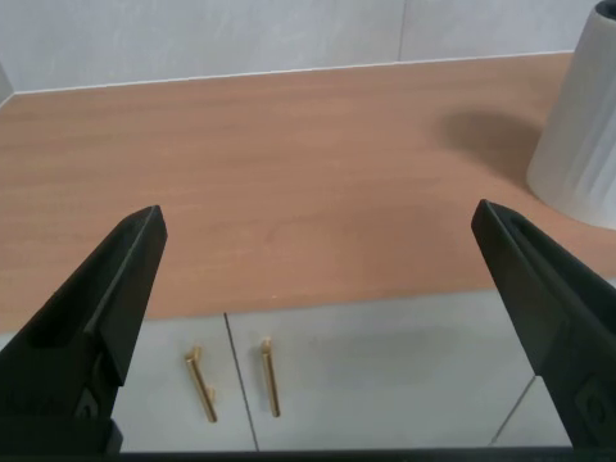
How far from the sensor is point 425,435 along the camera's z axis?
0.725 metres

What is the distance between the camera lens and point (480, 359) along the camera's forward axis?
21.64 inches

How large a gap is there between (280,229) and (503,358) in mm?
347

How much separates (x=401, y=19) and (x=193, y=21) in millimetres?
407

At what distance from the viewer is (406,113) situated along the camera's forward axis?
28.17 inches

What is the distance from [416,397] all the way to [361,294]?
28.7 centimetres

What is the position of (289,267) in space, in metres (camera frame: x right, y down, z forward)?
(-0.020, 0.038, 0.435)

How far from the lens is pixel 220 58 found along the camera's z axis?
838 mm

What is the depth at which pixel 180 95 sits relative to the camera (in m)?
0.789

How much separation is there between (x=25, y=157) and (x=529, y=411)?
0.907 meters

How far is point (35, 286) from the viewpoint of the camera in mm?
414

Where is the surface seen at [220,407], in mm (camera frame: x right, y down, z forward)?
(-119, 237, 554)

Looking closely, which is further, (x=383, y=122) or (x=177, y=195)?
(x=383, y=122)

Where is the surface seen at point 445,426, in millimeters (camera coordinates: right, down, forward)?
(232, 330, 708)

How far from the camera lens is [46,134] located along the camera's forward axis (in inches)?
26.43

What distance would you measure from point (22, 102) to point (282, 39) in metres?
0.520

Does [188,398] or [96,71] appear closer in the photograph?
[188,398]

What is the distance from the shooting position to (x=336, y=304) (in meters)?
0.405

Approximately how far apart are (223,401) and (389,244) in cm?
29.9

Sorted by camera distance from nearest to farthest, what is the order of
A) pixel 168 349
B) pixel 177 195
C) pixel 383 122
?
pixel 168 349 < pixel 177 195 < pixel 383 122

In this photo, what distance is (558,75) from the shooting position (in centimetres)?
83.6

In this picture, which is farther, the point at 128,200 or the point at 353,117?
the point at 353,117

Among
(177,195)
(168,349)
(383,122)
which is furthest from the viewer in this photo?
(383,122)
